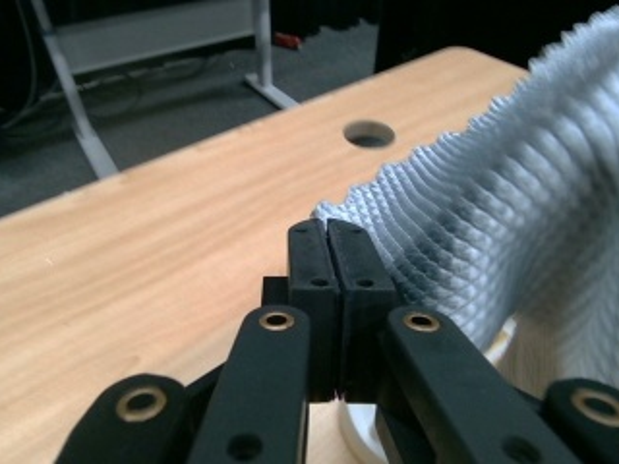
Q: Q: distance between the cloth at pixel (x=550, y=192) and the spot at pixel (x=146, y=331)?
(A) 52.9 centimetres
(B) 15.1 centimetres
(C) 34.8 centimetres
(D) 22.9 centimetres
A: (D)
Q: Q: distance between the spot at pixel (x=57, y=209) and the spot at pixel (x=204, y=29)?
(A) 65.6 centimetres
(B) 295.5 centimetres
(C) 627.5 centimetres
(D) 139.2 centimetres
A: (D)
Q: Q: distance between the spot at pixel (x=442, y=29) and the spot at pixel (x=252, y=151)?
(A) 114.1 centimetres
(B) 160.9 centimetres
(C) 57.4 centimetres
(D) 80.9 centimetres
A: (A)
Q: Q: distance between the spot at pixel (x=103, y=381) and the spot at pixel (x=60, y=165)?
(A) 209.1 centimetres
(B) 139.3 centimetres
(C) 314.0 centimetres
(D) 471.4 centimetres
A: (B)
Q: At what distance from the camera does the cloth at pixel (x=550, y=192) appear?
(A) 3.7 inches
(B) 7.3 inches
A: (A)
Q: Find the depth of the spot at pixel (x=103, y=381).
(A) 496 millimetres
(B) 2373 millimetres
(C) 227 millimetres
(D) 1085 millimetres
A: (C)
